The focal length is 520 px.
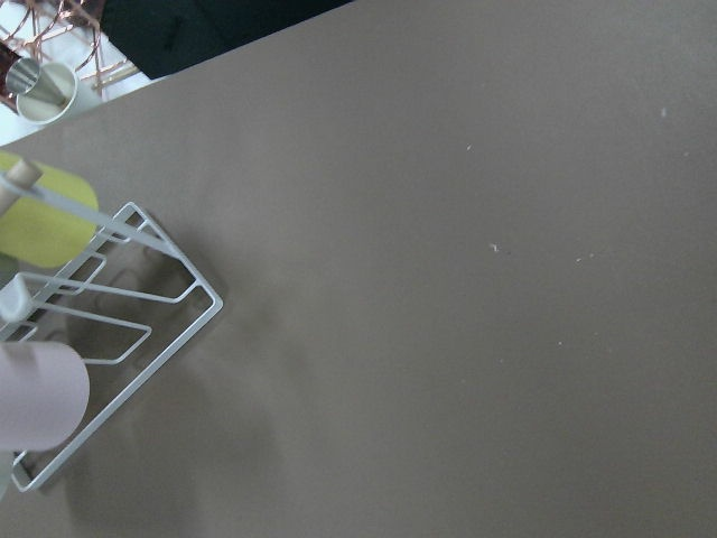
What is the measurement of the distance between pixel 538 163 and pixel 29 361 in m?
0.379

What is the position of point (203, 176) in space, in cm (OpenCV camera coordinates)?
(-14.0, -8.6, 46.7)

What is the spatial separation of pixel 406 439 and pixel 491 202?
0.627 ft

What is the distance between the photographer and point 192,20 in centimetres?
51.7

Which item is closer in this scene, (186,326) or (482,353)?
(482,353)

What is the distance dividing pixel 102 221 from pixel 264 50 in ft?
0.754

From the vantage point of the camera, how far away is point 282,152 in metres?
0.455

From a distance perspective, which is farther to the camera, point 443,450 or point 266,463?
point 266,463

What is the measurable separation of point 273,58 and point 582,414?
0.393 m

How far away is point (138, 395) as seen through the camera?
0.434m

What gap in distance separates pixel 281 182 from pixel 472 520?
0.301 metres

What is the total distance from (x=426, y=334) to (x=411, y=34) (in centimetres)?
26.2

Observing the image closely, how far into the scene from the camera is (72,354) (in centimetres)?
35.6

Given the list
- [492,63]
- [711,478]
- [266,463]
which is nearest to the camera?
[711,478]

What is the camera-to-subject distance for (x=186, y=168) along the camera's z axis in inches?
18.62

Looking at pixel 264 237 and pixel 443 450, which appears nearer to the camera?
pixel 443 450

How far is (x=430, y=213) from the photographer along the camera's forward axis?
16.29 inches

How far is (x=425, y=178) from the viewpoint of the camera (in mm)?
421

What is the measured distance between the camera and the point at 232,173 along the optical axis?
1.513 ft

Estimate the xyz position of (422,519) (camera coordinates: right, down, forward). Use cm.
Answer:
(4.5, 17.3, 36.5)

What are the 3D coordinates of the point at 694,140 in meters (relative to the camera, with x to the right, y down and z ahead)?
(0.247, -0.097, 0.382)

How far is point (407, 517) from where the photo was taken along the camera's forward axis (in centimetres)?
36.8

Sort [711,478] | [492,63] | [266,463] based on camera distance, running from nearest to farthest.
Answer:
[711,478]
[266,463]
[492,63]
